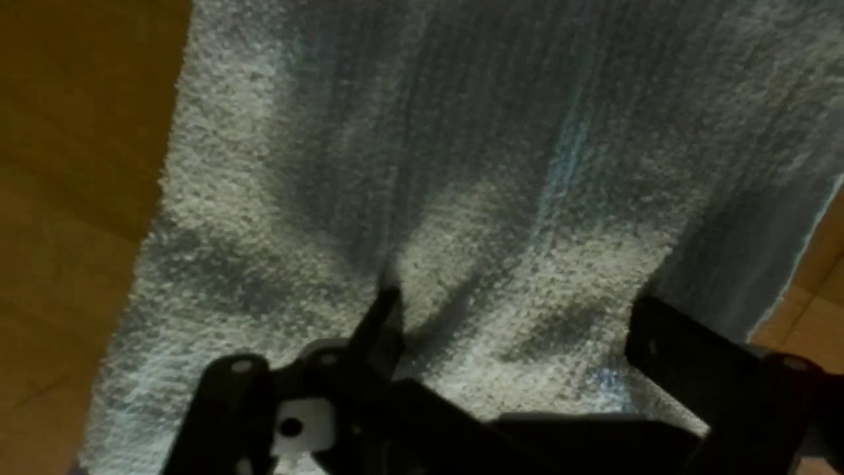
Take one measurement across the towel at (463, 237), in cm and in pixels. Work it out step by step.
Real size ≈ 19.3 cm
Endpoints: (147, 237), (808, 237)
Size in the image = 808 − 147 = 661 px
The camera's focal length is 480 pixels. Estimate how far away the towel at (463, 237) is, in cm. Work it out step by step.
Distance from the camera = focal length × real size / size in the image = 480 × 19.3 / 661 = 14.0 cm
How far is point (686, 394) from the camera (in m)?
0.093
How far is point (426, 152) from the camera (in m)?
0.137
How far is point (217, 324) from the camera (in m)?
0.149
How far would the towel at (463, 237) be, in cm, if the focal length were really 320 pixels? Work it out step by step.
Distance from the camera = focal length × real size / size in the image = 320 × 19.3 / 661 = 9.3 cm
